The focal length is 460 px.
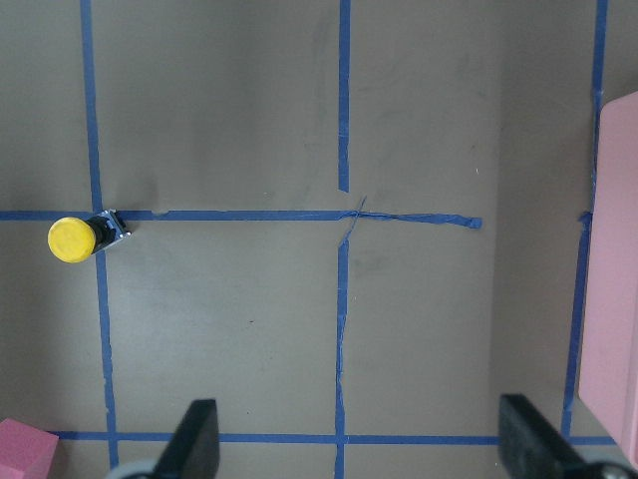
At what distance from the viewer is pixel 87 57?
0.43 meters

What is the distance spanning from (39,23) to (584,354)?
611 millimetres

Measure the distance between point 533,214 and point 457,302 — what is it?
0.11m

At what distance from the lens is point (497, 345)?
46.6 cm

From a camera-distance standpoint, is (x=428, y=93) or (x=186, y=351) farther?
(x=186, y=351)

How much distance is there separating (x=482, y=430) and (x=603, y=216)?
0.802 feet

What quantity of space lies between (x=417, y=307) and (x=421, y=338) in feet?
0.11

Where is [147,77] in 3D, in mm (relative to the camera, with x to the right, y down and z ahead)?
(-162, -153, 433)

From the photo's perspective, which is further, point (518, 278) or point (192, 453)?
point (518, 278)

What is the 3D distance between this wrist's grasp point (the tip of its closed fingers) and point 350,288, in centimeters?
30.0

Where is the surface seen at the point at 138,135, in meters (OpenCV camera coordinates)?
(-0.174, -0.101, 0.441)

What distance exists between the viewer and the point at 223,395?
1.575ft

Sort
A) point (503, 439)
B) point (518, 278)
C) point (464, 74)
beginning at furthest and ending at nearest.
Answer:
point (518, 278) > point (464, 74) > point (503, 439)

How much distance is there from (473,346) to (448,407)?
7.0 cm

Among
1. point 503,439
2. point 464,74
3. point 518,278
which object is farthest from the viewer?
point 518,278

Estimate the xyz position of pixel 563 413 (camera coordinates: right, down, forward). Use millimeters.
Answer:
(251, 178, 475)

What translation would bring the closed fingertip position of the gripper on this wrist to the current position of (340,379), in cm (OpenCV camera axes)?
(0.9, 8.4, 31.4)

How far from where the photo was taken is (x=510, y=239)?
449 mm

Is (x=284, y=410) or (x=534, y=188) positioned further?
(x=284, y=410)

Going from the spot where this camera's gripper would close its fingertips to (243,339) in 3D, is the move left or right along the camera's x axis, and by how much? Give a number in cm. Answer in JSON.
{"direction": "left", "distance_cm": 9.0}

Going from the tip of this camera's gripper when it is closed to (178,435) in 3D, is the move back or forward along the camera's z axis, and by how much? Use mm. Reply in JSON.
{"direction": "back", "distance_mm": 38}

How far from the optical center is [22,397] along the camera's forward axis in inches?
19.10

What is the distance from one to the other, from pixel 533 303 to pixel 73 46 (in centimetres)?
50.6

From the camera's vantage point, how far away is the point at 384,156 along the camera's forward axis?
1.442ft

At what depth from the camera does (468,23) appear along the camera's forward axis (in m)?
0.42

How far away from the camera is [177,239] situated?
45.6 centimetres

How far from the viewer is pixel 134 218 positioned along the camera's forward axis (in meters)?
0.45
